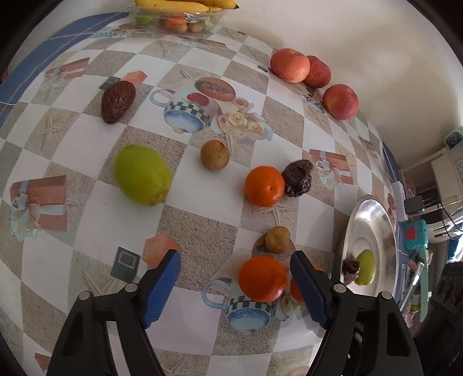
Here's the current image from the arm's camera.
[request] Real-world size check: the green fruit near (142, 174) or the small brown fruit near (214, 153), which is smaller?
Options: the small brown fruit | the green fruit
[reply] the small brown fruit
[request] In the image, going from the dark brown wrinkled fruit near (118, 98) to the green fruit near (142, 174), is the direction up or down?
Options: down | up
[reply] down
[request] Which horizontal direction in the frame leads the small brown fruit near (214, 153) to the dark brown wrinkled fruit near (118, 98)?
Options: left | right
[reply] left
